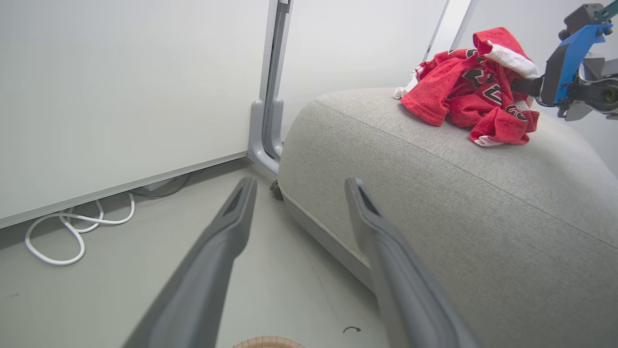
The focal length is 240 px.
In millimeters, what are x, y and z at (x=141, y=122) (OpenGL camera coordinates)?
(-343, 91, -475)

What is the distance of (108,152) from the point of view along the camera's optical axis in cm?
45.5

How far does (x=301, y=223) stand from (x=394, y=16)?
0.919 m

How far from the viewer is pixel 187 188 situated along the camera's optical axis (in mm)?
651

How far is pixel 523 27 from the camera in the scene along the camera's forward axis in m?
1.025

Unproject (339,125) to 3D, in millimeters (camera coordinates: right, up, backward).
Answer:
(53, 70, -401)

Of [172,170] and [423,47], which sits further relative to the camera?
[423,47]

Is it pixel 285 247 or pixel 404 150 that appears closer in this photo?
pixel 404 150

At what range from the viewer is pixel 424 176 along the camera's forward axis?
313 millimetres

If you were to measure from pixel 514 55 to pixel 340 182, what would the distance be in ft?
0.985

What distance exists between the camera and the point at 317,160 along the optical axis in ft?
1.410

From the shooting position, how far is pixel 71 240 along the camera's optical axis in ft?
1.478

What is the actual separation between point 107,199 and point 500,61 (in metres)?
0.814

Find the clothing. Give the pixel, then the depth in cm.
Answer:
(463, 96), 34.5 cm

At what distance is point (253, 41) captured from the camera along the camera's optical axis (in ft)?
1.869

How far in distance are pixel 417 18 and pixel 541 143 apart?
0.990 m

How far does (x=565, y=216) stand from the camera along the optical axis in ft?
0.785

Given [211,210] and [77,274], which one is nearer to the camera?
[77,274]
